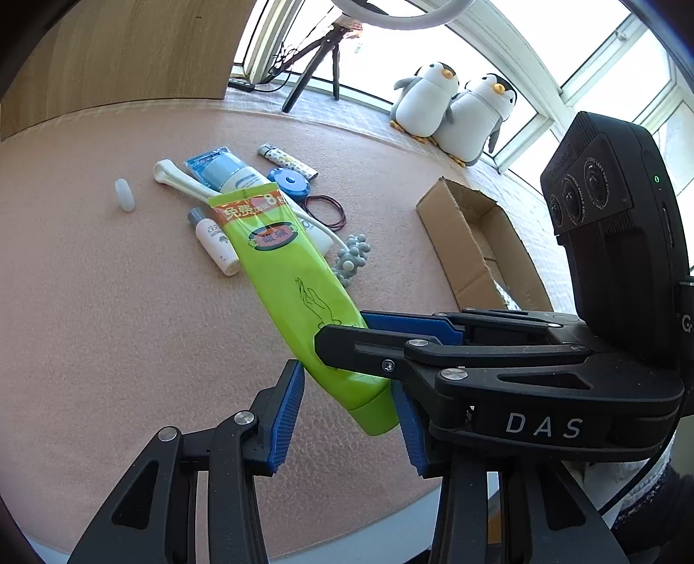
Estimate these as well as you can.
Q1. Point (366, 430) is less than 20cm from camera, true?
A1. Yep.

Q2. For point (317, 235) and point (348, 120), whose distance to the camera is larger?
A2. Point (348, 120).

Q3. Checking: how far is the open brown cardboard box @ (472, 242) from point (378, 83)?
A3. 52.1cm.

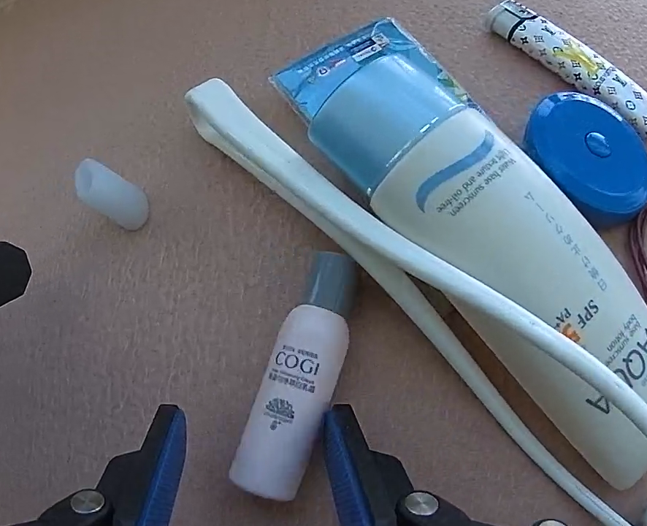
Q4. The blue disc @ (591, 160) is less than 30cm from camera, true?
A4. Yep.

Q5. For the white massager @ (397, 262) and point (334, 61), whose distance to the camera is larger?
A5. Point (334, 61).

Q6. Checking: how far is the patterned lighter @ (576, 69) from the big cream lotion tube @ (529, 262)?
A6. 9.9cm.

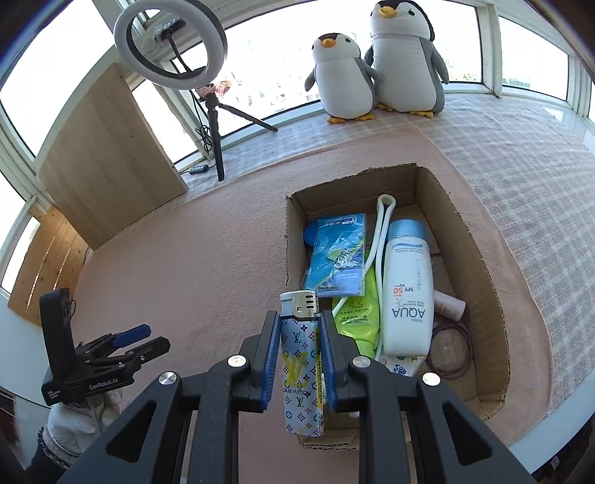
Q7. Point (268, 361) is less than 10cm from camera, true?
A7. Yep.

Q8. For point (315, 260) and point (282, 112), whose distance to the camera is larger?
A8. Point (282, 112).

Q9. Checking: how far is point (349, 231) from point (268, 361)?
A9. 18.8cm.

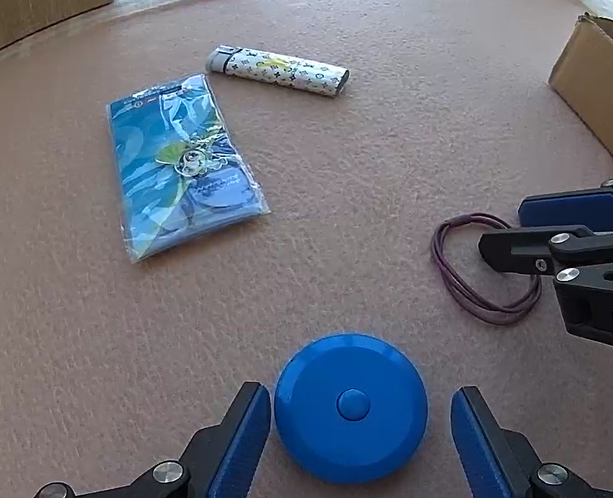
Q10. The round blue disc @ (351, 405) is less than 5cm from camera, true?
A10. Nope.

Q11. For point (119, 242) and the pink felt mat @ (359, 127), whose distance to the camera is larger?
A11. The pink felt mat @ (359, 127).

Q12. Checking: how far is the round blue disc @ (351, 405) from the pink felt mat @ (359, 127)?
A12. 14.1cm.

